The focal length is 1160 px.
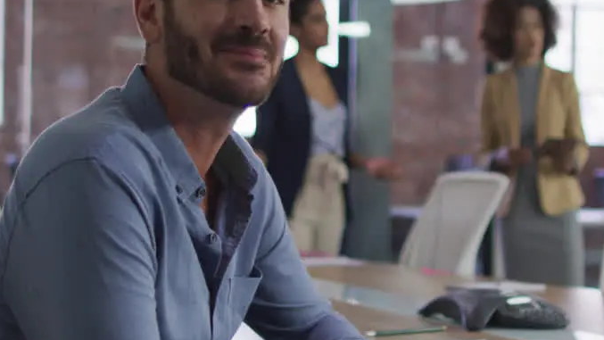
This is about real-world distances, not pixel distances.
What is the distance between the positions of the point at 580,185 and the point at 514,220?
3.36 ft

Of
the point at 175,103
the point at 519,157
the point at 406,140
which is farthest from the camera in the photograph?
the point at 406,140

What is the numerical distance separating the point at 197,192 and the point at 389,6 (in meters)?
4.60

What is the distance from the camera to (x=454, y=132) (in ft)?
20.3

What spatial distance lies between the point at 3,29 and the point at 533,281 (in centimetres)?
256

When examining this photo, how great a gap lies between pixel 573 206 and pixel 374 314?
2433 mm

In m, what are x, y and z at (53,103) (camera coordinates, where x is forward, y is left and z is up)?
(5.29, 1.10, 0.30)

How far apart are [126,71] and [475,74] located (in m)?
1.89

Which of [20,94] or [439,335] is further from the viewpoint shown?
[20,94]

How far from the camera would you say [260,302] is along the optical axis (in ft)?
5.83

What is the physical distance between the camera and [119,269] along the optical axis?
1298mm

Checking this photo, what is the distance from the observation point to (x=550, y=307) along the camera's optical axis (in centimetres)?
221

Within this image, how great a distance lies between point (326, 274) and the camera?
3.36 m

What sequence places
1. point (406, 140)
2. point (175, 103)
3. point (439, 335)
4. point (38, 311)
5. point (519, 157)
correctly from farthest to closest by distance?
point (406, 140) > point (519, 157) > point (439, 335) > point (175, 103) > point (38, 311)

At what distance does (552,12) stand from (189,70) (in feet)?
11.5

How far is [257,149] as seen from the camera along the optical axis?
469 cm

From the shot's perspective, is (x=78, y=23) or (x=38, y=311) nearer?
(x=38, y=311)

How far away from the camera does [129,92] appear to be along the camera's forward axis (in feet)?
4.97

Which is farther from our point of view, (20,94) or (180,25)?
(20,94)

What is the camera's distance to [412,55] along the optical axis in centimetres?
604

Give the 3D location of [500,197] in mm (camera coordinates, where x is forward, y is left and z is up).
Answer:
(3840, -661, -93)

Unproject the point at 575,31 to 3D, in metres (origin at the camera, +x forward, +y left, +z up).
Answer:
(5.81, -1.39, 0.70)

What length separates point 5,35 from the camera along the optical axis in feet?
17.1
